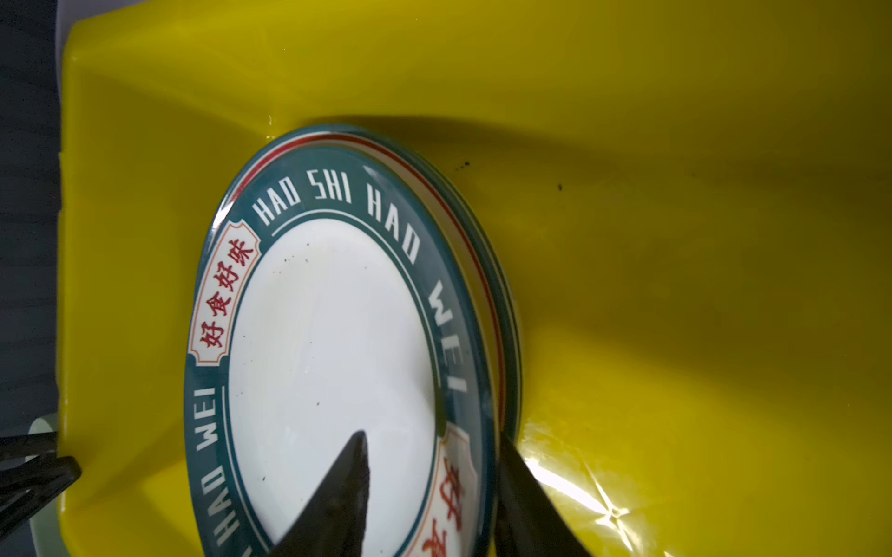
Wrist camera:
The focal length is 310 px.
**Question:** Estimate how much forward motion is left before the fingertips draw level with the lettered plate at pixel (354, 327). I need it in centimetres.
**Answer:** 5cm

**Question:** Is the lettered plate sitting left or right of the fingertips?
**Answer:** Left

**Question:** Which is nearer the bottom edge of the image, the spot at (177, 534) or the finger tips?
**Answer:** The spot at (177, 534)

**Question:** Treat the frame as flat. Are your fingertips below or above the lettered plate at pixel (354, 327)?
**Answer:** Below

